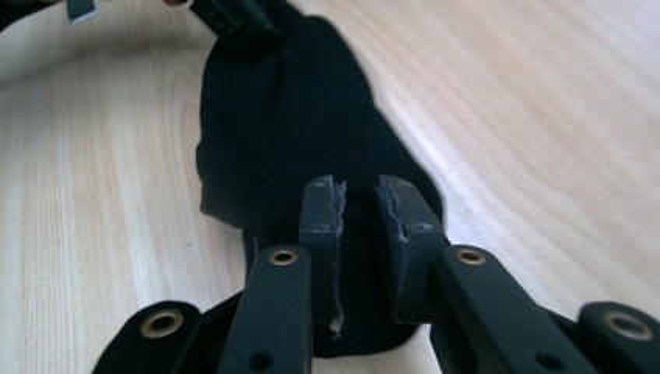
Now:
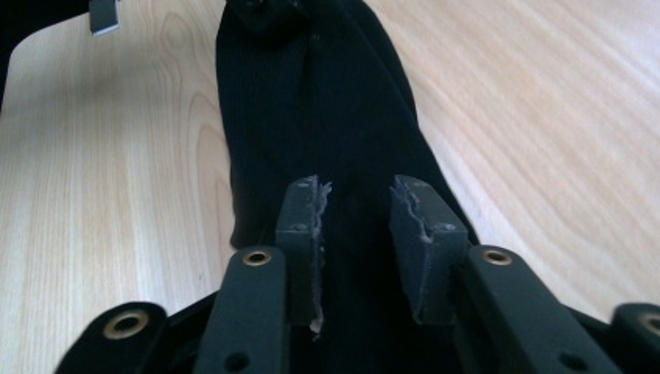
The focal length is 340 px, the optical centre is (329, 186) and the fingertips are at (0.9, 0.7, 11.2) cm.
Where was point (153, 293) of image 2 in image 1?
[145, 263]
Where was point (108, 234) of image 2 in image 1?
[99, 211]
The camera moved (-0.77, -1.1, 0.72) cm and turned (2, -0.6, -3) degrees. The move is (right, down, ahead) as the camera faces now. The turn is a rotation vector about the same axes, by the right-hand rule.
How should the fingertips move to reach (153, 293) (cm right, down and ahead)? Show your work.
Same point in image 1: (145, 263)
Lens distortion: small
Corrected for the turn = (145, 263) rotated by (-2, 0.6, 3) degrees = (144, 265)
Shift in y = 265 - 293 = -28 px
Pixels from centre = 265 - 186 = 79 px
Depth = (focal length * move down - pixels from centre * move ahead) / shift = (340 * (-1.1) - 79 * 0.72) / (-28) = (-374 - 56.88) / (-28) = -430.88 / (-28) = 15.4 cm
Right of the camera = (x - centre x) * depth / focal length = (153 - 329) * 15.4 / 340 = -8.0 cm
Down from the camera = (y - centre y) * depth / focal length = (293 - 186) * 15.4 / 340 = 4.8 cm
From the fingertips = (right, down, depth) - fingertips = (-8.0, 4.8, 15.4) - (0.9, 0.7, 11.2) = (-8.9, 4.1, 4.2) cm
Would closing now pinch that exact spot? no
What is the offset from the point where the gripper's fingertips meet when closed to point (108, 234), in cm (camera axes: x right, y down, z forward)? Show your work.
Same point in image 1: (99, 211)
Lens distortion: small
Corrected for the turn = (99, 211) rotated by (-2, 0.6, 3) degrees = (102, 211)
Shift in y = 211 - 234 = -23 px
Pixels from centre = 211 - 186 = 25 px
Depth = (focal length * move down - pixels from centre * move ahead) / shift = (340 * (-1.1) - 25 * 0.72) / (-23) = (-374 - 18) / (-23) = -392 / (-23) = 17.0 cm
Right of the camera = (x - centre x) * depth / focal length = (108 - 329) * 17.0 / 340 = -11.1 cm
Down from the camera = (y - centre y) * depth / focal length = (234 - 186) * 17.0 / 340 = 2.4 cm
From the fingertips = (right, down, depth) - fingertips = (-11.1, 2.4, 17.0) - (0.9, 0.7, 11.2) = (-12.0, 1.7, 5.8) cm
Would closing now pinch that exact spot? no
